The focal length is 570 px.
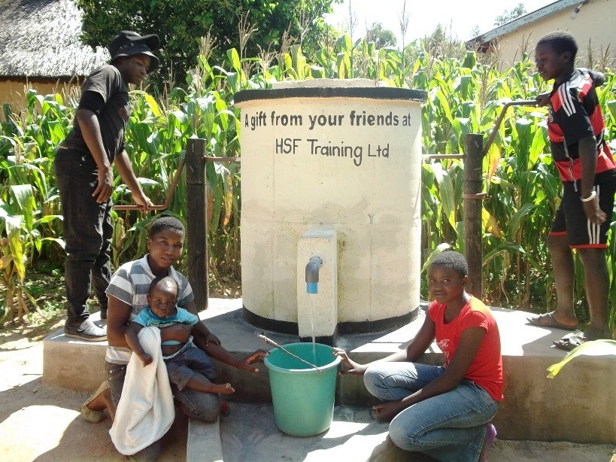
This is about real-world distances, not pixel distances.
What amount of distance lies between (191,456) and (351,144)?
73.5 inches

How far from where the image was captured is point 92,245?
3.39m

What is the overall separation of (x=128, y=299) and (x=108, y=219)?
3.15ft

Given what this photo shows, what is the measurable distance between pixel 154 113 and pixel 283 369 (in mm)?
3515

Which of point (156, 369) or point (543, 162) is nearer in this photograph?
point (156, 369)

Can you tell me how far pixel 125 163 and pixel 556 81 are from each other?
2.68 meters

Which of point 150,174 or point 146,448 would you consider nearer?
point 146,448

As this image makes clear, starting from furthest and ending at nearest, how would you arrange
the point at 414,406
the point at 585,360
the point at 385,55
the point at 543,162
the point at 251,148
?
the point at 385,55
the point at 543,162
the point at 251,148
the point at 585,360
the point at 414,406

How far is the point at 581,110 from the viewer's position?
2.98 meters

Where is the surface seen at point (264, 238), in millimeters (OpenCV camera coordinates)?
(-269, 49, 3488)

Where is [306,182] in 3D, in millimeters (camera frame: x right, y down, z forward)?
(-9, -287, 3342)

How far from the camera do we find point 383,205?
340cm

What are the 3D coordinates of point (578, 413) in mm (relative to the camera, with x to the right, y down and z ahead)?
(1437, 971, 3010)

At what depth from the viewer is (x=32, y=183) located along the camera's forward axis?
5.43 meters

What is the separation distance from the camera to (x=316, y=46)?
11562 mm

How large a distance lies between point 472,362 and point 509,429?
758 millimetres

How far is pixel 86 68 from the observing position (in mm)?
14086

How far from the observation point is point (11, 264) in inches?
187

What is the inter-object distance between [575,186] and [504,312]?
109cm

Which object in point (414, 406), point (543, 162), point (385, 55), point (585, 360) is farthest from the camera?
point (385, 55)

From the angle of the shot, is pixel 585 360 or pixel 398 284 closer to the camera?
pixel 585 360

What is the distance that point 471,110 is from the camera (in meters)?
4.57

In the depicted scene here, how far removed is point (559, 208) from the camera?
11.4ft
